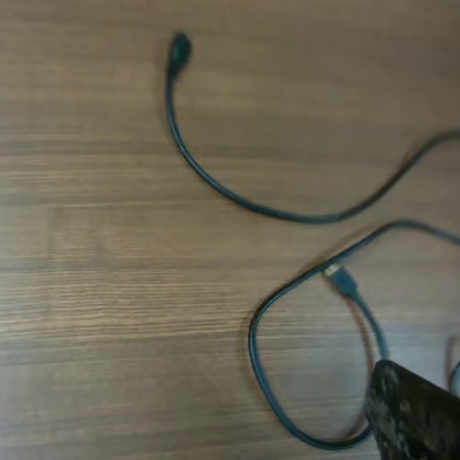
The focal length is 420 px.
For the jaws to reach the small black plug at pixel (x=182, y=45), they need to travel 0.6 cm to the right, 5.8 cm up and 35.8 cm forward.
